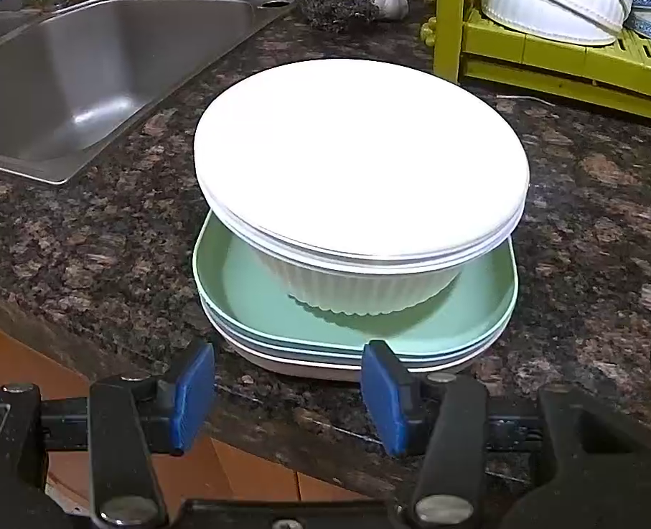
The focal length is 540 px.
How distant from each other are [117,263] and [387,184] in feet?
0.53

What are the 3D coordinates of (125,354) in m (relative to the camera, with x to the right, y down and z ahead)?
(-0.090, 0.042, 0.230)

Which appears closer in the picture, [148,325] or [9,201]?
[148,325]

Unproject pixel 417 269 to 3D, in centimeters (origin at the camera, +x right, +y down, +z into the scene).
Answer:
(2.8, 0.2, 16.3)

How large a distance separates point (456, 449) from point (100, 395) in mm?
64

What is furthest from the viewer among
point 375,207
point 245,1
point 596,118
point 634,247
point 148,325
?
point 245,1

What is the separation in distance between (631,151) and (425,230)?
272 mm

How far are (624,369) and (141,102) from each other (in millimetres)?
784

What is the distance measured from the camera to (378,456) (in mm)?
198

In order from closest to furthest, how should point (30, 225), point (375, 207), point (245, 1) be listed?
point (375, 207) < point (30, 225) < point (245, 1)

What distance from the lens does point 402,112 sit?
8.63 inches

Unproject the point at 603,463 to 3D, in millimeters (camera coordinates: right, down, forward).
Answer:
(41, 30, 68)

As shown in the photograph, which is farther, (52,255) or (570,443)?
(52,255)

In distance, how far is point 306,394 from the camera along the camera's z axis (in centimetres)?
21.5

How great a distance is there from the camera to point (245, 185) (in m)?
0.17

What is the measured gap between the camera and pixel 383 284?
0.577 feet

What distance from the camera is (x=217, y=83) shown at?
1.413 feet

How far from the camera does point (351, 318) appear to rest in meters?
0.22

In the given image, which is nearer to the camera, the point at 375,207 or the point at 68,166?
the point at 375,207

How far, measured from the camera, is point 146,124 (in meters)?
0.38

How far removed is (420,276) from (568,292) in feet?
0.39

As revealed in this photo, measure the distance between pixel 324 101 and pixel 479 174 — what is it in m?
0.07

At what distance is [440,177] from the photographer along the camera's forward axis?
0.19 metres
